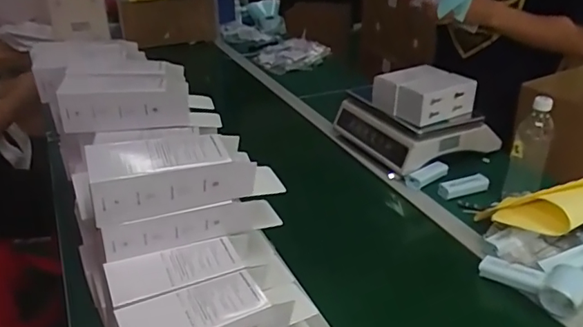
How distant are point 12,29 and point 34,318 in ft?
3.091

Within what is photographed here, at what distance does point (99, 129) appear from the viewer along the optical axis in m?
0.806

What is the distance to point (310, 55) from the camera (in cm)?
188.5

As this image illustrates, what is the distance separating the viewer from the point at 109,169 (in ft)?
1.860

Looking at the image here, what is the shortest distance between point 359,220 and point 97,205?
80.0cm

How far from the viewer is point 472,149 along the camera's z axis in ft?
3.806

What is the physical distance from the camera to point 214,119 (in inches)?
35.20

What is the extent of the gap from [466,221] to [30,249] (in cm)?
146.6

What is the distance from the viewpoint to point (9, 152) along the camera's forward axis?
49.62 inches

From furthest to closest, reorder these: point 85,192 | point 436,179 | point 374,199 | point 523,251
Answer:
point 374,199 → point 436,179 → point 523,251 → point 85,192

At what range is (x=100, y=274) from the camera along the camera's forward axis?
74.6cm

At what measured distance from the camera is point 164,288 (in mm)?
610

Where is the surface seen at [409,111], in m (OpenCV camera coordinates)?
(0.259, -0.115, 1.128)

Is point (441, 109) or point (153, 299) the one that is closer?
point (153, 299)

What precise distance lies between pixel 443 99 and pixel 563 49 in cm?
34.6

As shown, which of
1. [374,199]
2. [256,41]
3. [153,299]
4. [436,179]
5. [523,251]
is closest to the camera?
[153,299]

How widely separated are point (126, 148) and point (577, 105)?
3.644ft

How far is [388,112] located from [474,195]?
0.860ft

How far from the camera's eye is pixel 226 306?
598mm

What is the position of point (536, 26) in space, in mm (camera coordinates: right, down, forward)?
(560, -314, 1175)

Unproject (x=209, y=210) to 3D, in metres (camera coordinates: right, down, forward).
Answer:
(-0.105, 0.060, 0.655)

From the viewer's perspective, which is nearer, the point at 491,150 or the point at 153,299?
the point at 153,299

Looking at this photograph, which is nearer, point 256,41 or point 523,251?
point 523,251
